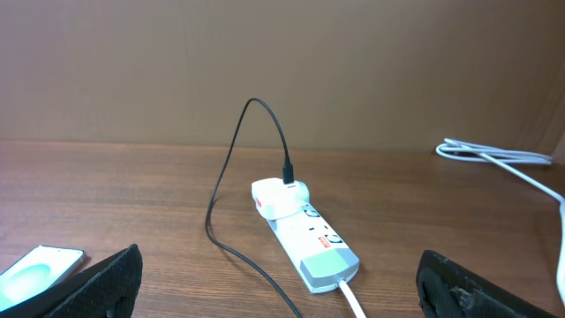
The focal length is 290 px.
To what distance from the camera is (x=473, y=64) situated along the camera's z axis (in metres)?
0.551

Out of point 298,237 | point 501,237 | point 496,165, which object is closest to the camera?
point 298,237

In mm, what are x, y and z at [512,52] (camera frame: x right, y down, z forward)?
(441, -200, 537)

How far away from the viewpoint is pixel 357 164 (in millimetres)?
572

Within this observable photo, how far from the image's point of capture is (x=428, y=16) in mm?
520

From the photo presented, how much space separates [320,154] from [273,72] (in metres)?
0.195

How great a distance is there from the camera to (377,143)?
63.6cm

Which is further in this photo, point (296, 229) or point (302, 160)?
point (302, 160)

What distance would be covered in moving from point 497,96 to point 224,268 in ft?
2.021

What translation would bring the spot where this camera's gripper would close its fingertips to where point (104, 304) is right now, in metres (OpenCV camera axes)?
(-0.047, 0.005, -0.018)

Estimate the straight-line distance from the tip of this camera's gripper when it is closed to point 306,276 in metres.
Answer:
0.228

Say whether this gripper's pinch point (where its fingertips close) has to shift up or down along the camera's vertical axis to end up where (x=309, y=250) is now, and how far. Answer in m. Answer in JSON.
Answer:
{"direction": "down", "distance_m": 0.069}

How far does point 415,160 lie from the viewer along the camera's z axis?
0.592 meters

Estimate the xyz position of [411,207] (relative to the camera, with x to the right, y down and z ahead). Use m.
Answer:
(0.204, 0.076, 0.441)

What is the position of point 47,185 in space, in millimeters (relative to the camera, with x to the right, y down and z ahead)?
(-400, 48, 488)

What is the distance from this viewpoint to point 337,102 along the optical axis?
600 mm

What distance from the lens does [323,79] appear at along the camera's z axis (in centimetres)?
58.2

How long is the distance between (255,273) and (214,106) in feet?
1.306

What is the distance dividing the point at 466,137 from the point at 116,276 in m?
0.707

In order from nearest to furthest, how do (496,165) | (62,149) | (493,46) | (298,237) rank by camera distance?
(298,237), (493,46), (496,165), (62,149)

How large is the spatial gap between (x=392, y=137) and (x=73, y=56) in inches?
27.33

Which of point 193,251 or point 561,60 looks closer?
point 193,251

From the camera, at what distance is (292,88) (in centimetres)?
59.3

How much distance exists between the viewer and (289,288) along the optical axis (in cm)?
30.4

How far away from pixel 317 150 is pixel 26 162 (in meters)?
0.597

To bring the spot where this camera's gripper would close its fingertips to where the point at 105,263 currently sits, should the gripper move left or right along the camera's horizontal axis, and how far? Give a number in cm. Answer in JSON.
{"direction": "left", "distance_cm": 4.8}

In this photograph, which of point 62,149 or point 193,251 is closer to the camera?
point 193,251
